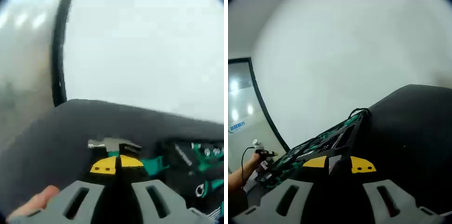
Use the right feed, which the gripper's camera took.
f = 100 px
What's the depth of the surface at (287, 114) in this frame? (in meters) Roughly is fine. It's roughly 0.82 meters from the lens.
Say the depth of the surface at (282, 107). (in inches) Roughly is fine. It's 32 inches away.
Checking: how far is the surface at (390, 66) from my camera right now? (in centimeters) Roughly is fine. It's roughly 44 centimeters from the lens.
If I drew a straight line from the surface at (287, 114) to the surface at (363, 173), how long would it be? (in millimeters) approx 907 millimeters
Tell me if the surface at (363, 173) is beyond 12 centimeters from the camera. no
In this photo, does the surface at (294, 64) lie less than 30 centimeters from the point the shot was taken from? no
